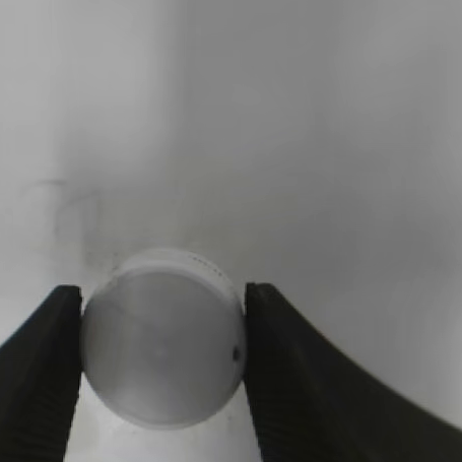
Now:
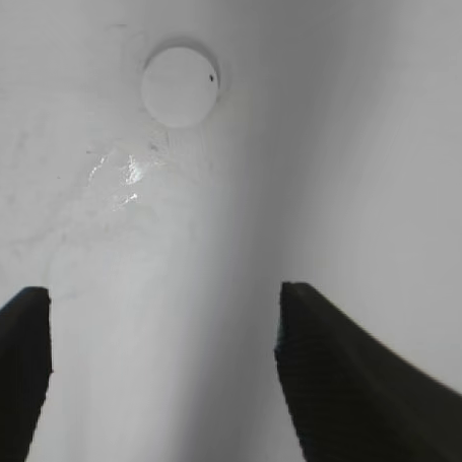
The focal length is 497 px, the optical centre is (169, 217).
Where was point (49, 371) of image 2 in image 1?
on the gripper
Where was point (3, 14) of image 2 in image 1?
out of view
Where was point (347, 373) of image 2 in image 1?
on the gripper
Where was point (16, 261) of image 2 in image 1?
out of view
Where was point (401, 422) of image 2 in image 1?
on the gripper
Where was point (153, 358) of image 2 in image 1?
out of view
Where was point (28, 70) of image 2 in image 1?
out of view
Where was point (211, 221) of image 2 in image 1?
out of view
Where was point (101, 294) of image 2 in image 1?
out of view
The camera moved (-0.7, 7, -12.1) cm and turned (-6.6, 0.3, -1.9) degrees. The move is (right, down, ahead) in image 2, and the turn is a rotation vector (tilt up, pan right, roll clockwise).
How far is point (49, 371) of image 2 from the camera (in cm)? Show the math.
Match in image 1: it moves with the camera, so can't triangulate
Depth ≈ 12.0 cm
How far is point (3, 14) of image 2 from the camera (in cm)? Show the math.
Match in image 1: out of view, so can't triangulate
Depth ≈ 25.0 cm
